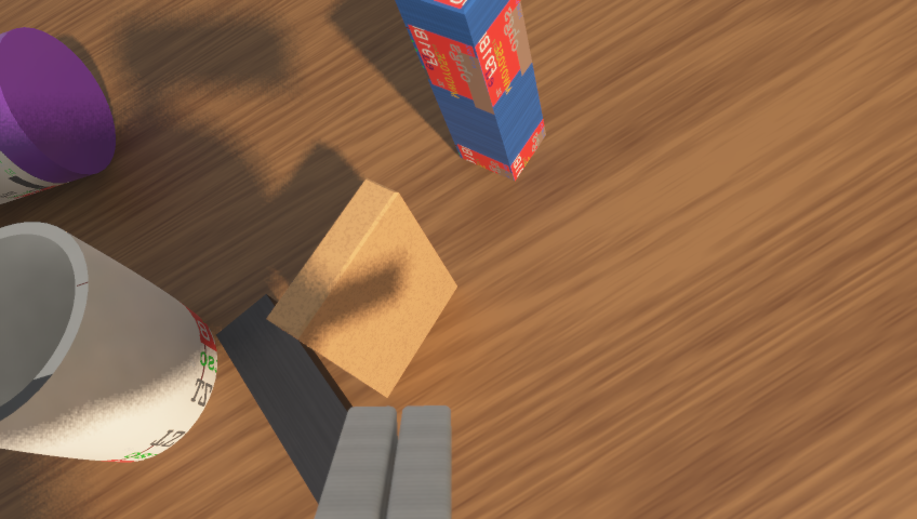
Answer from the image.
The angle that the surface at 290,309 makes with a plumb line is 90 degrees.
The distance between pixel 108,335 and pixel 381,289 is 3.5 inches.
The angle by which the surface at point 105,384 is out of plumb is 0 degrees.
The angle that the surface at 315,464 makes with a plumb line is 90 degrees.
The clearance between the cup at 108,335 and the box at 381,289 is 2.4 inches.
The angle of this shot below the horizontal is 62 degrees.
